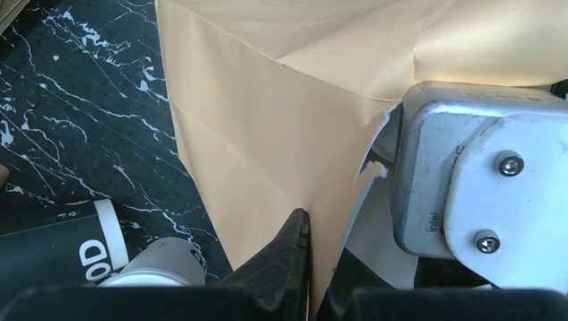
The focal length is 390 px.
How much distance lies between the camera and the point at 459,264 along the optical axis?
93mm

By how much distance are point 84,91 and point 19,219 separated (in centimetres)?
11.9

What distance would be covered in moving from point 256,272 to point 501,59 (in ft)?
0.27

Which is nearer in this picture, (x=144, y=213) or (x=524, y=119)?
(x=524, y=119)

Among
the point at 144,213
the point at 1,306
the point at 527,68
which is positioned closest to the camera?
the point at 527,68

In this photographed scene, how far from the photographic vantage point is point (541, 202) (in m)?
0.08

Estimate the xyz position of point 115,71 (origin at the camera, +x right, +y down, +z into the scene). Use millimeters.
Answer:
(-148, -79, 356)

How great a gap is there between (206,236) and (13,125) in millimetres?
194

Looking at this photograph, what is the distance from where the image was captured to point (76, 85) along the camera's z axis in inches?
13.96

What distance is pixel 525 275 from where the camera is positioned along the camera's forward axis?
0.09 m

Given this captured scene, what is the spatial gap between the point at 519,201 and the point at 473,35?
46mm

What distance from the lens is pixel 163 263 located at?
0.984 ft

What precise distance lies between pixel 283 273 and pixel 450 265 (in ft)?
0.14

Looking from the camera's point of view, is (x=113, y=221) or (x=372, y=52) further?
(x=113, y=221)

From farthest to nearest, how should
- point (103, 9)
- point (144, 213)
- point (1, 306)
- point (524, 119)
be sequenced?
1. point (144, 213)
2. point (103, 9)
3. point (1, 306)
4. point (524, 119)

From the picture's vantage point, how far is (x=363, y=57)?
0.376 feet

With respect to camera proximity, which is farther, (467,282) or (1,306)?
(1,306)

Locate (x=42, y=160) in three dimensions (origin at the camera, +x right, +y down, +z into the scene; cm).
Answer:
(-21.5, 0.1, 36.3)

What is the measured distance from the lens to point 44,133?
14.12 inches

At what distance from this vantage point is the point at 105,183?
37.1 centimetres

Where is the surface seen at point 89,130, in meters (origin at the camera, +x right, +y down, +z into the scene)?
(-0.174, -0.027, 0.362)

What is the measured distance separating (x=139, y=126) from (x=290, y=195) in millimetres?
258

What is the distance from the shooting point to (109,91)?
358mm
